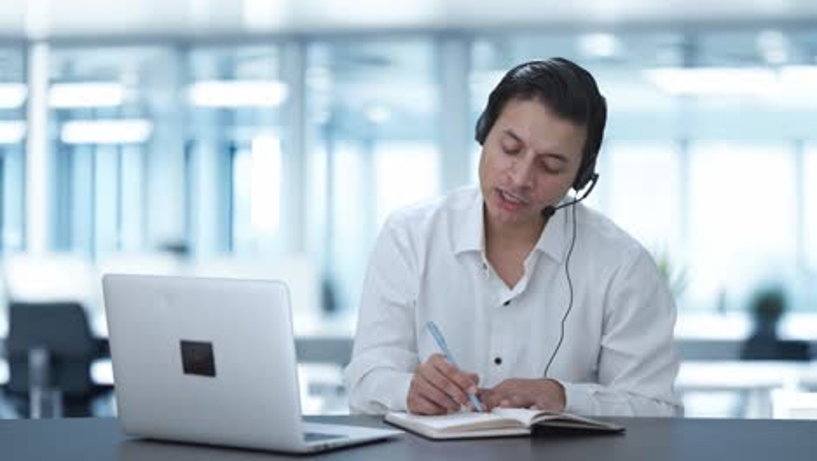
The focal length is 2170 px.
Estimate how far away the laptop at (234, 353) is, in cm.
269.9
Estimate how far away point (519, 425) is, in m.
2.783
